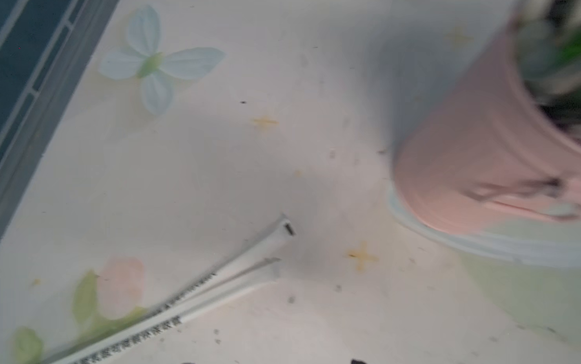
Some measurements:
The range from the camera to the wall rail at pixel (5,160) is 23 centimeters.
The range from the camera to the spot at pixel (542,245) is 22 centimeters.
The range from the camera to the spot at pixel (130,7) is 29 centimeters.
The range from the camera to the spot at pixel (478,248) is 22 centimeters.
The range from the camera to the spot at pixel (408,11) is 29 centimeters.
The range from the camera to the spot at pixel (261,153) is 24 centimeters.
